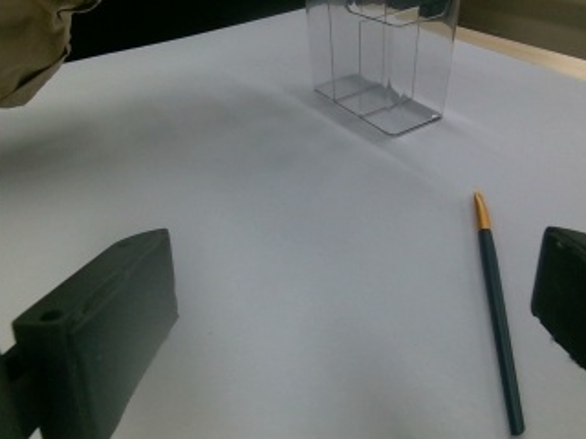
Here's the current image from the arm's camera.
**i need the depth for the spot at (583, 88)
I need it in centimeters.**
Judging by eye, the spot at (583, 88) is 34.2 cm from the camera.

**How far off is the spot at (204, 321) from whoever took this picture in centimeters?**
Looking through the camera, the spot at (204, 321) is about 20.4 cm away.

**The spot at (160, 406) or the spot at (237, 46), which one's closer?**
When the spot at (237, 46) and the spot at (160, 406) are compared by distance to the camera, the closer is the spot at (160, 406).

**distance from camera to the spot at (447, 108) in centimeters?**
The camera's distance to the spot at (447, 108) comes out to 34.0 cm.

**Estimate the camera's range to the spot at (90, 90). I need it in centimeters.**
In camera coordinates, the spot at (90, 90) has a depth of 46.3 cm.

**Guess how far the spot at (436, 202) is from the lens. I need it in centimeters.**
Along the camera's viewing axis, the spot at (436, 202) is 25.0 cm out.

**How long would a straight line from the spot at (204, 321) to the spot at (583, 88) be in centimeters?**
Straight-line distance, the spot at (204, 321) to the spot at (583, 88): 37.7 cm.

